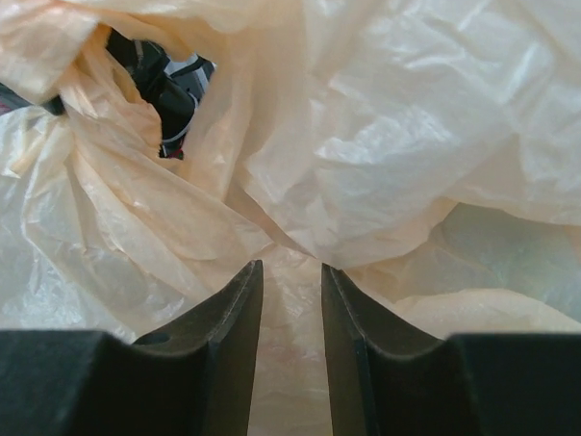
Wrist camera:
point-to-point distance the surface at [278, 321]–the surface at [90, 125]: 9.2 cm
the surface at [214, 323]/the surface at [289, 362] closer to camera: The surface at [214, 323]
nearer the camera, the surface at [90, 125] or the surface at [178, 222]: The surface at [90, 125]
the surface at [64, 40] depth: 9.1 cm
the surface at [352, 192] distance to camera: 11.2 cm
direct distance the surface at [64, 40]–the surface at [352, 192]: 8.3 cm
